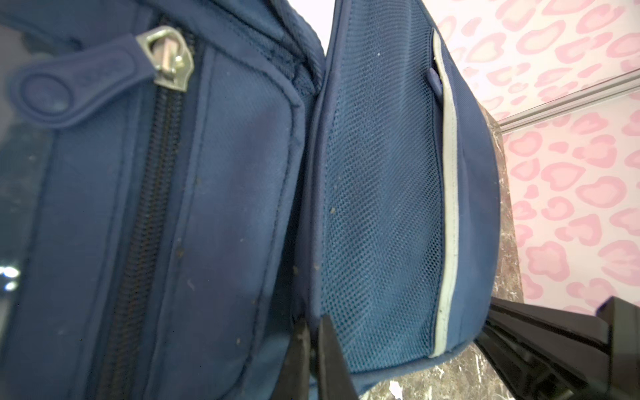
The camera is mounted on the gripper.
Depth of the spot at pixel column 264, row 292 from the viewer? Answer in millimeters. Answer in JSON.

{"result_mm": 96}

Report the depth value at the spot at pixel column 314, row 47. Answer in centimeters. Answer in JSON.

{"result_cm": 10.3}

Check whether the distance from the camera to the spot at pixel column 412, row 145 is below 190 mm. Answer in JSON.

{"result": true}

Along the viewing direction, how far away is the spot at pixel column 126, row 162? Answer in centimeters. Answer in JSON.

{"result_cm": 7.0}

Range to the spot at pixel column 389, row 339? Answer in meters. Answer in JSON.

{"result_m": 0.112}

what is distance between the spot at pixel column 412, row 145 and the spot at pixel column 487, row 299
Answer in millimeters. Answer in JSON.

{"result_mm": 117}

